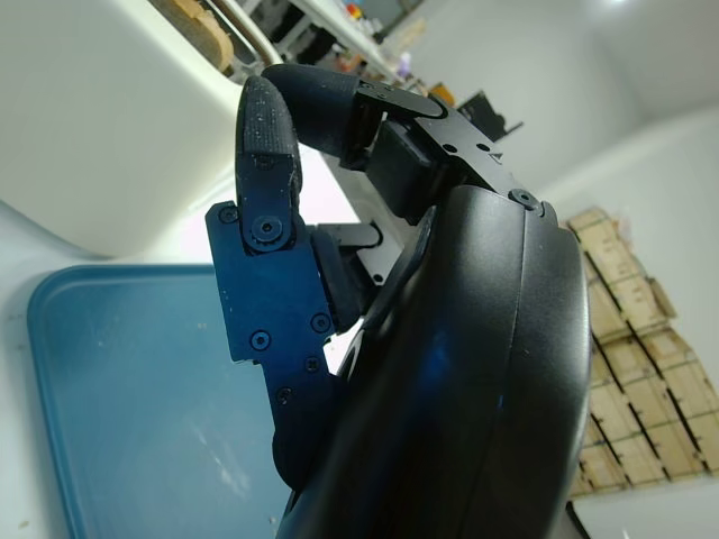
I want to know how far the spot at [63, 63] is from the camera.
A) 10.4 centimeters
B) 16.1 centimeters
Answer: B) 16.1 centimeters
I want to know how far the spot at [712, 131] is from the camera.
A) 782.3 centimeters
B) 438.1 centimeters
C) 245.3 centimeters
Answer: C) 245.3 centimeters
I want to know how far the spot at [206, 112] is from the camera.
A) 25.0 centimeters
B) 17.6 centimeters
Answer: B) 17.6 centimeters
